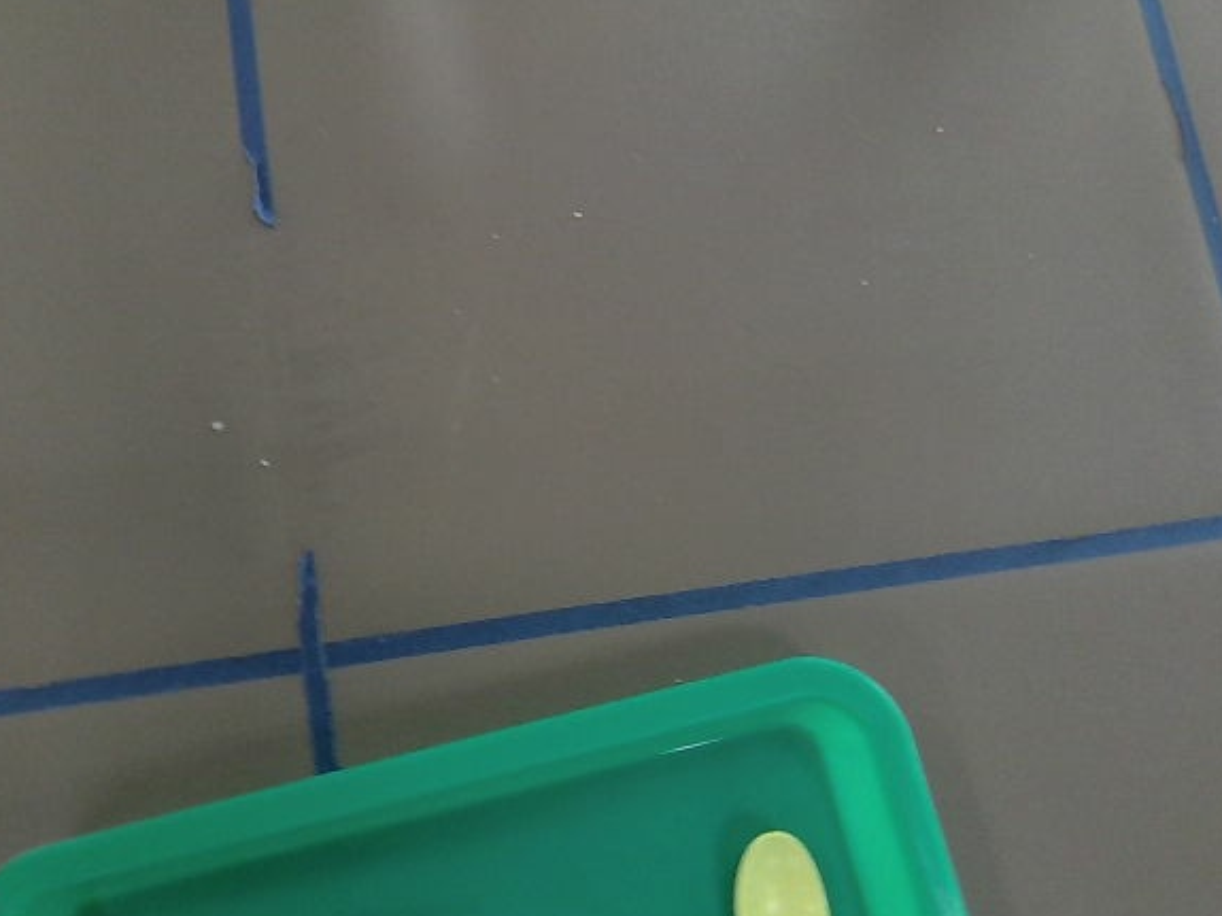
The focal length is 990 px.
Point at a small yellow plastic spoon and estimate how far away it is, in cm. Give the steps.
Pixel: (781, 912)
Edges: (734, 914), (829, 914)
Apparent size = 829 − 734 = 95 px
Physical size ≈ 3.4 cm
Distance from the camera = focal length × physical size ÷ apparent size = 990 × 3.4 ÷ 95 = 35.4 cm
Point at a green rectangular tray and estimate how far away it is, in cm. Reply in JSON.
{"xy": [579, 838], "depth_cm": 35.9}
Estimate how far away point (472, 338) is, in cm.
38.5
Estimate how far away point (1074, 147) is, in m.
0.416
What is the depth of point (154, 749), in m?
0.355
